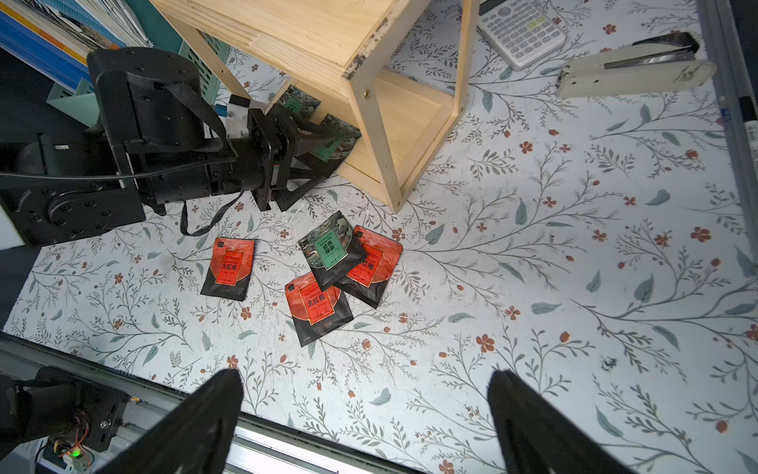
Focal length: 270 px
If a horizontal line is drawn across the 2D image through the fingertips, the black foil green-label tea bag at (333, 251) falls above it.
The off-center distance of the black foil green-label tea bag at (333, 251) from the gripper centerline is 5.4 cm left.
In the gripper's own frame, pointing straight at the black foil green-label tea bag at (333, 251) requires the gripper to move down.
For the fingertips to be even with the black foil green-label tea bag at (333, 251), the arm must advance 27.3 cm.
